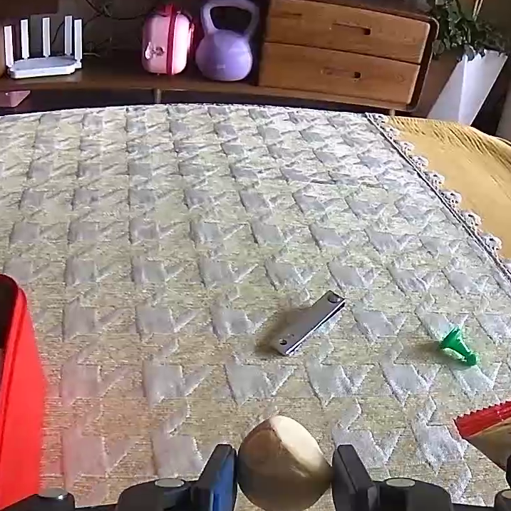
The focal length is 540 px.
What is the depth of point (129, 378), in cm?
26.7
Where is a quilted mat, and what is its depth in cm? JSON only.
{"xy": [162, 226], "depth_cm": 36.6}
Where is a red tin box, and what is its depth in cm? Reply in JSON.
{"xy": [11, 396], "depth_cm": 18.4}
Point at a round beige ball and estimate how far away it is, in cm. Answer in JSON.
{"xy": [283, 474], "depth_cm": 13.9}
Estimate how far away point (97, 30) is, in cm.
155.6
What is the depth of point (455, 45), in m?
1.431
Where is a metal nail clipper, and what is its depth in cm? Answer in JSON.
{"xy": [310, 323], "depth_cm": 30.7}
